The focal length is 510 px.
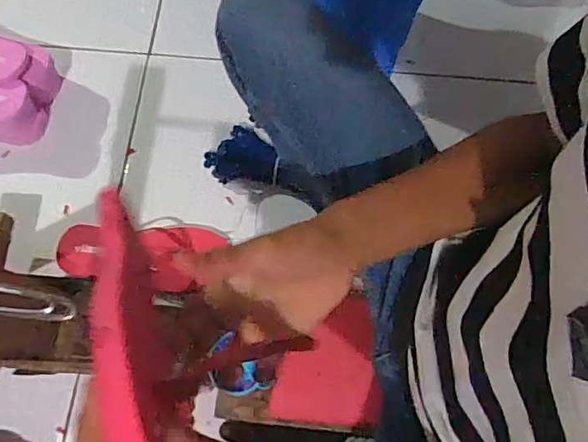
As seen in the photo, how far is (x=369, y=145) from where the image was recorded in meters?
0.61

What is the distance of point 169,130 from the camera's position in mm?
804

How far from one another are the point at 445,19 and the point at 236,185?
480mm

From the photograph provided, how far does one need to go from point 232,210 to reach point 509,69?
0.54 metres

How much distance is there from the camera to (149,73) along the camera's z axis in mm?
825

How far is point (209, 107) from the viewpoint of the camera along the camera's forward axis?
2.754 ft

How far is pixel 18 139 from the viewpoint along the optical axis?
2.631 ft

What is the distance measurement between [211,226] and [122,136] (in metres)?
0.21

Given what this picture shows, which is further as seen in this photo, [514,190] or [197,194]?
[197,194]

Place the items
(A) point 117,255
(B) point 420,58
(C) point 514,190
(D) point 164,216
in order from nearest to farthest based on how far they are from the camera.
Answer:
(A) point 117,255, (C) point 514,190, (D) point 164,216, (B) point 420,58

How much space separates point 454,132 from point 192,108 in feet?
1.42

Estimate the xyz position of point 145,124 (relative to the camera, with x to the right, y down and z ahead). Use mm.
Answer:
(-238, -156, 808)

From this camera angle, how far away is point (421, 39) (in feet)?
2.89

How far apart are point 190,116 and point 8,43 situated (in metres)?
0.29

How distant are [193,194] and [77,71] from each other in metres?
0.29

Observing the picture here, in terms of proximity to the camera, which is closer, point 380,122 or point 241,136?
point 380,122

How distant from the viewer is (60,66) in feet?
2.68

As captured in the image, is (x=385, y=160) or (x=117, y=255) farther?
(x=385, y=160)

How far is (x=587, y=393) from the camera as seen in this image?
0.22 metres

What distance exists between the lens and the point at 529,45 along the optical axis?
87.7 cm

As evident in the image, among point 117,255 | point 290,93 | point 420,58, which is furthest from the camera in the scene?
point 420,58

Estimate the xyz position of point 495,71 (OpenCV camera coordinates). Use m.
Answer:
(0.354, -0.264, 0.885)

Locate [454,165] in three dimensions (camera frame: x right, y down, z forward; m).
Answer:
(0.131, -0.046, 0.420)
